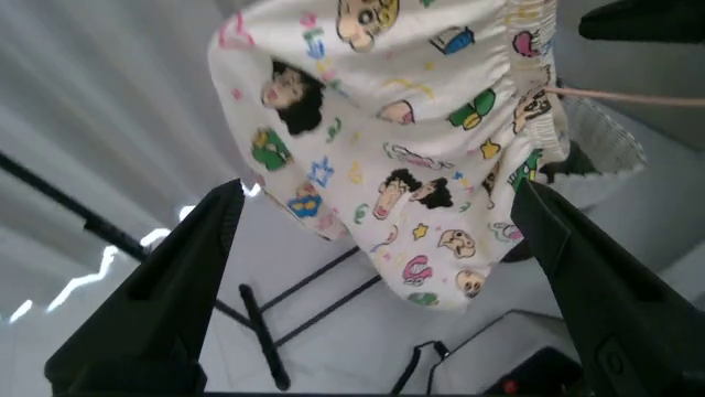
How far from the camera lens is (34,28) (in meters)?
0.734

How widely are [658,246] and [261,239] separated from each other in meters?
1.344

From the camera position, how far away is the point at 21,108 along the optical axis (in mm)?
816

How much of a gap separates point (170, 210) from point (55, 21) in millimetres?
599

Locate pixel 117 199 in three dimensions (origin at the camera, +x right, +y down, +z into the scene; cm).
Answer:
(-70.9, -0.4, 107.0)

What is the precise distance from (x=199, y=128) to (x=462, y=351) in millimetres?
923

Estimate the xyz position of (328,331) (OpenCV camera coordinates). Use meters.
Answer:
(-0.075, 0.430, 1.173)

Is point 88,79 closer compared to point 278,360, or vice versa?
point 88,79

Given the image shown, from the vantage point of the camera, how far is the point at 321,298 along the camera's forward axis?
124.4 centimetres

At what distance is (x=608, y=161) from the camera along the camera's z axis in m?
0.891

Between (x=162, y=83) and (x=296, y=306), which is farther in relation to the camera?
(x=296, y=306)

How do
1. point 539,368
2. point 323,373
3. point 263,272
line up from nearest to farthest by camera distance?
1. point 539,368
2. point 323,373
3. point 263,272

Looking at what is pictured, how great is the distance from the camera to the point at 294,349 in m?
1.162

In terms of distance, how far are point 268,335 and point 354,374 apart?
12.47 inches

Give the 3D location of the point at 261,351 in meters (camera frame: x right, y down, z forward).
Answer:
(-0.297, 0.497, 1.173)

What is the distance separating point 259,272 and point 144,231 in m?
0.415

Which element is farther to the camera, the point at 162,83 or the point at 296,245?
the point at 296,245

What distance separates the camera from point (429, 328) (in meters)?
1.120

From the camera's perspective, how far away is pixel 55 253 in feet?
3.564

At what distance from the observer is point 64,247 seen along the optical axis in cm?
108.9

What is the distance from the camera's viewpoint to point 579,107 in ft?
3.037

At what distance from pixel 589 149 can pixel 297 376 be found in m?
1.070

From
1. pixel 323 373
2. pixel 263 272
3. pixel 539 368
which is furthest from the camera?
pixel 263 272
